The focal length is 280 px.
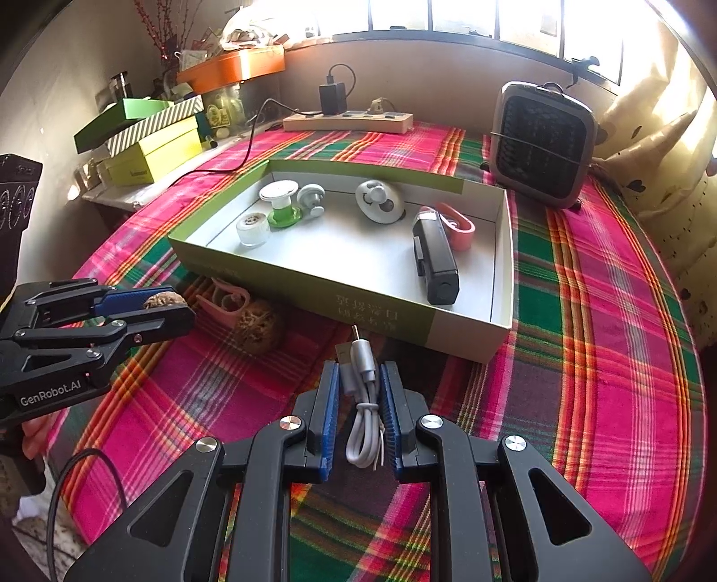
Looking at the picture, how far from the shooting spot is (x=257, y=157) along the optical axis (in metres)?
0.375

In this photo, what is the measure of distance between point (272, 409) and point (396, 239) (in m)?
0.149

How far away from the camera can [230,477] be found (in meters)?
0.063

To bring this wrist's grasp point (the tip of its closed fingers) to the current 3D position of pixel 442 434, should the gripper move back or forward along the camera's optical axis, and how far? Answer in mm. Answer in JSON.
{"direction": "back", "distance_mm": 58}

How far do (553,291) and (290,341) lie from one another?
0.189 m

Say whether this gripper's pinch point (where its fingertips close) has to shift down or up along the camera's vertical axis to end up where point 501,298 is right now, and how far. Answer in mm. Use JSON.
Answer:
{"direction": "up", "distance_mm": 37}

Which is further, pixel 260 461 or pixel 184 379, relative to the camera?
pixel 184 379

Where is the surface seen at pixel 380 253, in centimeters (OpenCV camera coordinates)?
(1.7, -3.5, 19.9)

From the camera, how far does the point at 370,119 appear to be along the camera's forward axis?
1.339ft

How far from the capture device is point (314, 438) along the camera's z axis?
0.073m

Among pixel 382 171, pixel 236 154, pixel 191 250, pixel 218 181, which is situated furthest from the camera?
pixel 236 154

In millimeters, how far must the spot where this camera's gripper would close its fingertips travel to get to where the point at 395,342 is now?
34

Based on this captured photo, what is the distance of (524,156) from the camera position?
22.5cm

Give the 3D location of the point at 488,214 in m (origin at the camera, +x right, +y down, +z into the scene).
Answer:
(0.115, -0.076, 0.214)

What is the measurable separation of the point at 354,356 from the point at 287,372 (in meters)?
0.047

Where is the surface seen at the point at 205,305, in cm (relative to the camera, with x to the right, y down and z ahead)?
(-10.1, 0.3, 16.4)

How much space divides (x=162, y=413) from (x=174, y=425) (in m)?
0.014

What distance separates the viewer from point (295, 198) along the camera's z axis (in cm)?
25.9

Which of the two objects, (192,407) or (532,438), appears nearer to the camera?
(532,438)

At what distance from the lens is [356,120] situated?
41.8cm

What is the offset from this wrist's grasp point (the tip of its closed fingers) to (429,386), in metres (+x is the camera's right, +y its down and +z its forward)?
(0.037, 0.008, 0.006)

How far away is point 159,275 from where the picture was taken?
0.685 ft

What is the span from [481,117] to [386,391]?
0.588 metres

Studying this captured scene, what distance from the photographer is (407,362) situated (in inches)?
5.70

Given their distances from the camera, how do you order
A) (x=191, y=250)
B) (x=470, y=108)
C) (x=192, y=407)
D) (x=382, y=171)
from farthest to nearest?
(x=470, y=108) > (x=382, y=171) > (x=191, y=250) > (x=192, y=407)

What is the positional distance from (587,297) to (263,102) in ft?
2.449
